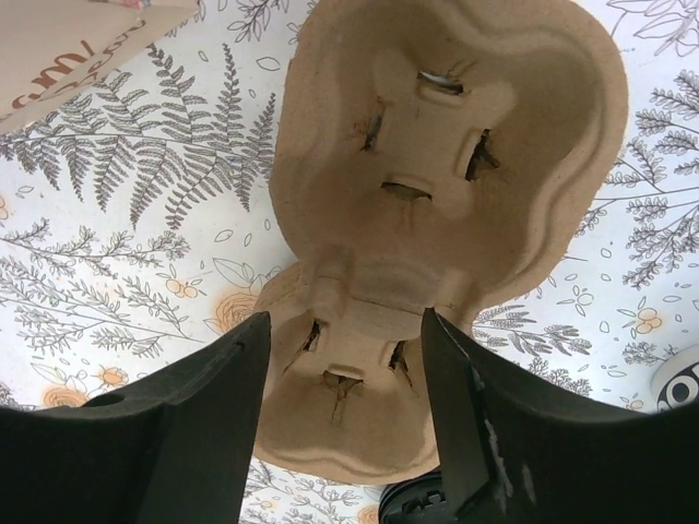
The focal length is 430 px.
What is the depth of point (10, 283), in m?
0.263
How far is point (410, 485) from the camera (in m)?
0.298
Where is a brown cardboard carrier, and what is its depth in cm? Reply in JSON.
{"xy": [452, 128], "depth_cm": 17.1}
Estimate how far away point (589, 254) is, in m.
0.222
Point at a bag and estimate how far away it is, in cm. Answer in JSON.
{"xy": [59, 44], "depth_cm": 12.7}
